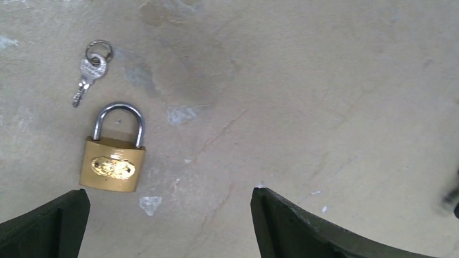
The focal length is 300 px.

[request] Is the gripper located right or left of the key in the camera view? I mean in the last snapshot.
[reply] right
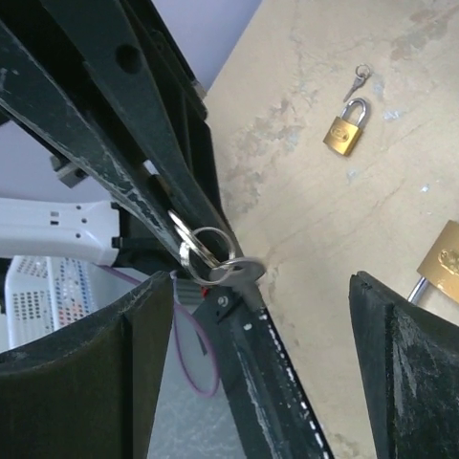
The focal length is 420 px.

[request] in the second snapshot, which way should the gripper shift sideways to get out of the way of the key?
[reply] left
